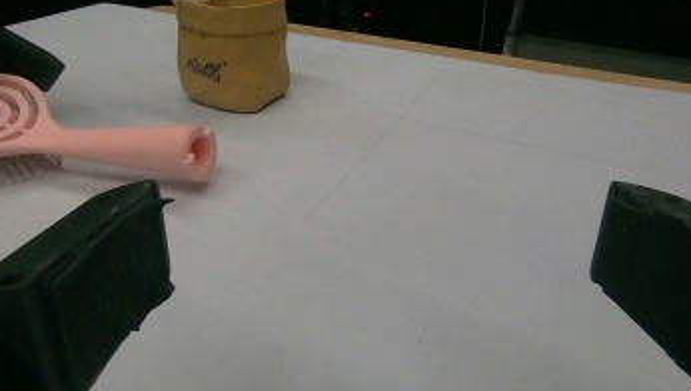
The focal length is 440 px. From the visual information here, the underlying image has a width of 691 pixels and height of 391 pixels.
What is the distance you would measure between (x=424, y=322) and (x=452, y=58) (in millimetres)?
319

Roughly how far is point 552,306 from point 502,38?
1.62 metres

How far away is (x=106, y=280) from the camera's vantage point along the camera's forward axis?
6.7 centimetres

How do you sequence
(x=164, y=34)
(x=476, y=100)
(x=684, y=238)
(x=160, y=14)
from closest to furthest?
1. (x=684, y=238)
2. (x=476, y=100)
3. (x=164, y=34)
4. (x=160, y=14)

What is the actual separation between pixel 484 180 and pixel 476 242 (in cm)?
5.6

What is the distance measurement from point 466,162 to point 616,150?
0.338 feet

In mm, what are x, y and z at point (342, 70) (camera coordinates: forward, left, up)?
(392, 3, 114)

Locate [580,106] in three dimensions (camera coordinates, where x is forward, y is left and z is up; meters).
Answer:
(0.334, -0.182, 0.069)

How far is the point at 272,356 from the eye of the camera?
15.8 centimetres

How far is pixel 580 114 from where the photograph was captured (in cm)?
32.3

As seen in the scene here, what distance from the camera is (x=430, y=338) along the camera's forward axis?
0.541 feet

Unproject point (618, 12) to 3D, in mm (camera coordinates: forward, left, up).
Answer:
(1411, -901, 604)

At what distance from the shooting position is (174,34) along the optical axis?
485 mm

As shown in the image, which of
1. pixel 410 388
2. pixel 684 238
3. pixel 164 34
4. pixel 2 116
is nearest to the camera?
pixel 684 238

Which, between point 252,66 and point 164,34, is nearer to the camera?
point 252,66

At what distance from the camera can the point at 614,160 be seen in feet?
0.89

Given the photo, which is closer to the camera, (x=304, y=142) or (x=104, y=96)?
(x=304, y=142)

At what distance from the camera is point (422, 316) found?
6.82 inches

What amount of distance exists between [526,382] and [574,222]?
10.1cm

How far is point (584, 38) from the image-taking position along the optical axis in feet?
4.90

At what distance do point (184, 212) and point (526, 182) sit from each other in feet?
0.62

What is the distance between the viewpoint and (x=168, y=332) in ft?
0.54

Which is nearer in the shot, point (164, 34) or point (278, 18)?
point (278, 18)
